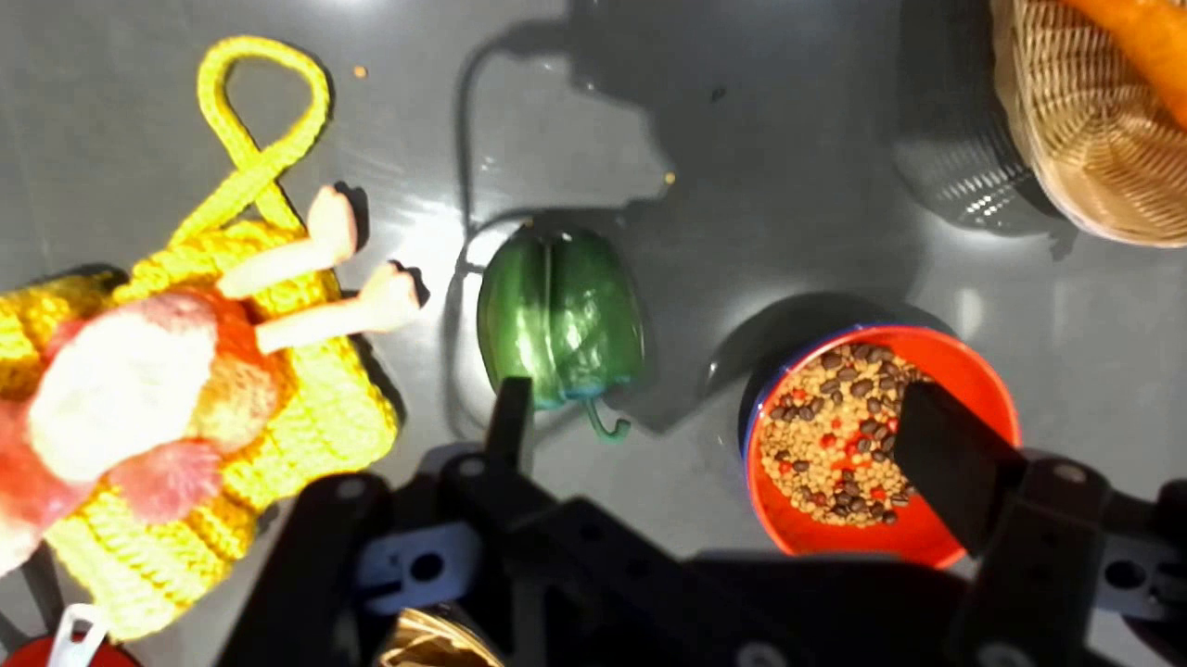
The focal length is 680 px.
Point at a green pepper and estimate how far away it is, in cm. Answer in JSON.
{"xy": [560, 315], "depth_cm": 28.4}
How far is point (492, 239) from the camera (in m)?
0.36
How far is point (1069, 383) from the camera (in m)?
0.41
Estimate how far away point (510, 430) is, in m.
0.13
